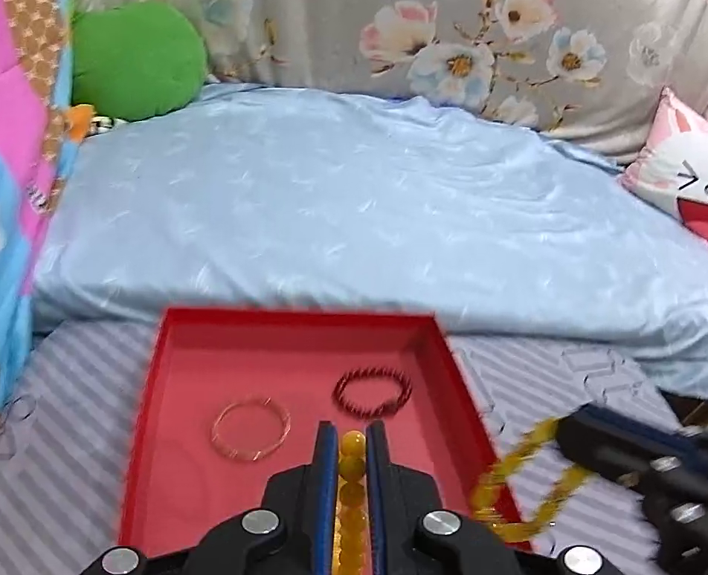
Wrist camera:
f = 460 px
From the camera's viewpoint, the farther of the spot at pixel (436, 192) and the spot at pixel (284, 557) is the spot at pixel (436, 192).
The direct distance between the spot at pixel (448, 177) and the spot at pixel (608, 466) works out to 0.711 metres.
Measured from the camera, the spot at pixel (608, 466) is 0.128 metres away.
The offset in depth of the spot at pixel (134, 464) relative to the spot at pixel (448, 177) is -0.538 metres.
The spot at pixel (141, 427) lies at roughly 0.272 metres from the camera.
